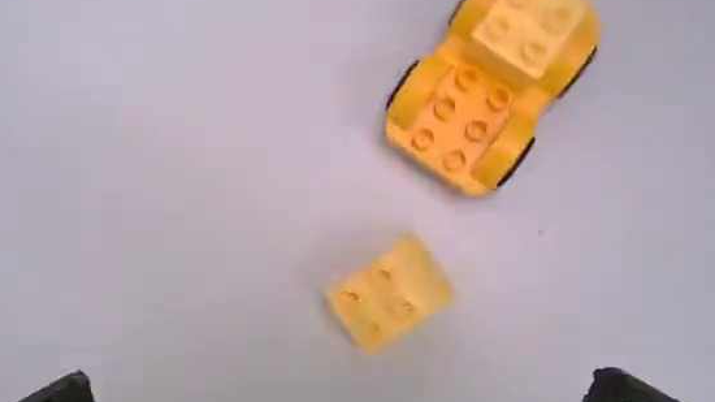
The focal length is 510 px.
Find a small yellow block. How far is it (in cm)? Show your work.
Location: (386, 299)
Endpoints: (345, 325), (436, 263)
Size in pixels = √((436 - 345)² + (325 - 263)²) = 110 px
True size ≈ 4.6 cm
Distance from the camera = focal length · true size / size in pixels = 510 · 4.6 / 110 = 21.3 cm
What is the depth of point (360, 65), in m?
0.237
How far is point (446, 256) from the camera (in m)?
0.229
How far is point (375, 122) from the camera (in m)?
0.235
